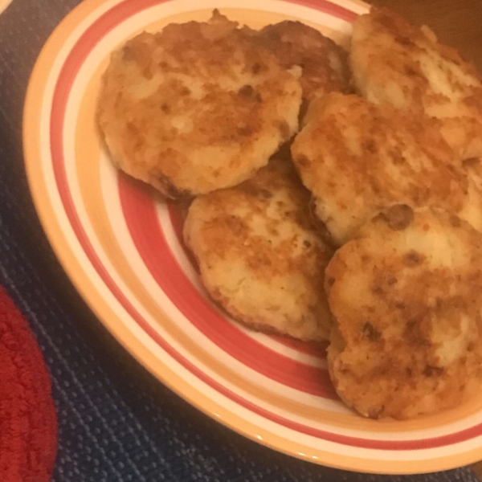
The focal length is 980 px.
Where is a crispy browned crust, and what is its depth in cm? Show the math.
Position in the image: (196, 107)
Opposite edges: (100, 121), (300, 91)
Size in pixels = √((300 − 100)² + (121 − 91)²) = 202 px
Actual size ≈ 8.7 cm
Distance = focal length × actual size / size in pixels = 980 × 8.7 / 202 = 42.2 cm
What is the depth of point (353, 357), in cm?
39.1
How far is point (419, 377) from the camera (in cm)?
39.5
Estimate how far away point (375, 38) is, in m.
0.45
